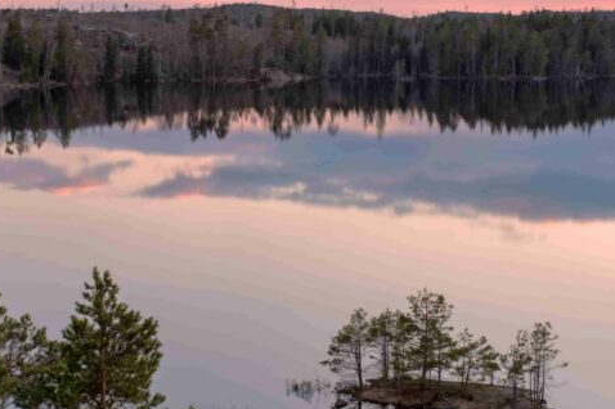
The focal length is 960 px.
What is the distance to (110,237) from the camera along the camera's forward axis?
68.7 meters

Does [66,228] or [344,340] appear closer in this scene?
[344,340]

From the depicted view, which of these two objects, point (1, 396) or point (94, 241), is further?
point (94, 241)

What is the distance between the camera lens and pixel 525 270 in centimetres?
5900

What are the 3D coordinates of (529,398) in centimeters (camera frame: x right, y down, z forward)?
(900, 786, 3901)

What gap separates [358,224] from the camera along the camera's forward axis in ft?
240

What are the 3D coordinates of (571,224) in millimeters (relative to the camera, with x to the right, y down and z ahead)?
(20170, 1529, 73487)

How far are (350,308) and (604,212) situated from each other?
35.1 m

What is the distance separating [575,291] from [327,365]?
733 inches

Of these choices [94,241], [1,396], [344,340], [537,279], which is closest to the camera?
[1,396]

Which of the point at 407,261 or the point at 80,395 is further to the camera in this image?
the point at 407,261

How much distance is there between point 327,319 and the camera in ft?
163

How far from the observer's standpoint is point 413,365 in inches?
1573

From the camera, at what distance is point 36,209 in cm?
7874

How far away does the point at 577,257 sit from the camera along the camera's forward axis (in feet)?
206

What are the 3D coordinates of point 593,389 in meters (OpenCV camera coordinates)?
(12.02, 7.76, 40.43)

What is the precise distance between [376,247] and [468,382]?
82.6 feet

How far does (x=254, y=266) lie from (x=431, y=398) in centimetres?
2274

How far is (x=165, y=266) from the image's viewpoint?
59920 millimetres

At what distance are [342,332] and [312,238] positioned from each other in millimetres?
26621

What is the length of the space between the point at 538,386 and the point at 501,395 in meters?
1.57

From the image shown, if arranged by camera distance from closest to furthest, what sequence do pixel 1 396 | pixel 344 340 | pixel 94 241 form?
pixel 1 396, pixel 344 340, pixel 94 241

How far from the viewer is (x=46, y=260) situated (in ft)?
198
